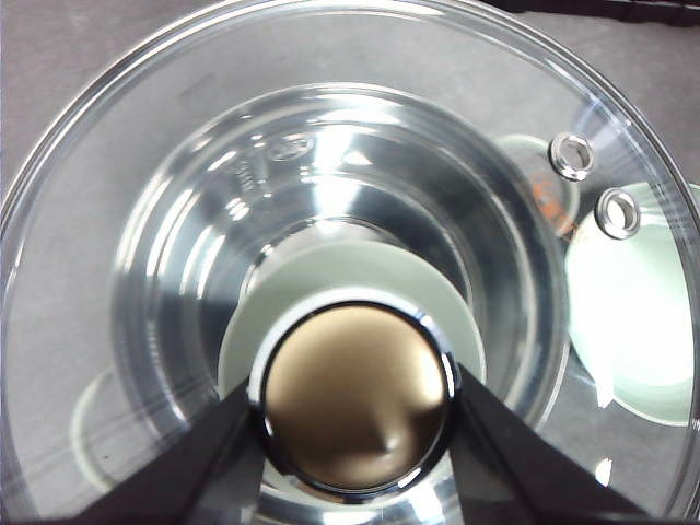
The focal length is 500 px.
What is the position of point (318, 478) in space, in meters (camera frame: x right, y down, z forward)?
(-0.009, 0.044, 0.102)

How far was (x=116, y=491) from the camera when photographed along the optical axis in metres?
0.074

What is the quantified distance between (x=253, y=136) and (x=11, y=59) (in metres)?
0.269

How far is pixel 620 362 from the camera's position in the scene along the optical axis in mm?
417

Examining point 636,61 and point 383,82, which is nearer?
point 383,82

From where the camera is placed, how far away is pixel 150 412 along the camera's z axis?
0.812ft

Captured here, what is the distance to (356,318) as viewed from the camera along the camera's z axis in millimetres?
105

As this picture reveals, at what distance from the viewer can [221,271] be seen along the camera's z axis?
0.330 m

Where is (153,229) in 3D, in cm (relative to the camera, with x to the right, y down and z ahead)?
(-11.2, -1.7, 26.6)

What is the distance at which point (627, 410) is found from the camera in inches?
16.38

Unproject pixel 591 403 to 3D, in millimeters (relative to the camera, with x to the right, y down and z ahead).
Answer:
(188, 117, 414)

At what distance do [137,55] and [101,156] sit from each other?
28.4 cm

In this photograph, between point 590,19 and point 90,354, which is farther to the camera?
point 590,19

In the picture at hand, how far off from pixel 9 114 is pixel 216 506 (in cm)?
43.6

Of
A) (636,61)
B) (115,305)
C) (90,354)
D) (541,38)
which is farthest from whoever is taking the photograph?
(636,61)

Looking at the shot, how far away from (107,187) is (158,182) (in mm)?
164

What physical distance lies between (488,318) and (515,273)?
0.044 metres

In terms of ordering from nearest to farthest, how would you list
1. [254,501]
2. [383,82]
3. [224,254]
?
[254,501], [224,254], [383,82]

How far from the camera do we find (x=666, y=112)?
18.40 inches

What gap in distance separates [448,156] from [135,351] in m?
0.198

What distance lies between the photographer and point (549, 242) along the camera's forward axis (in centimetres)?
28.4

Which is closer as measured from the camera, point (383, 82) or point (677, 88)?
point (383, 82)

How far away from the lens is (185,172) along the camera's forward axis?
271mm
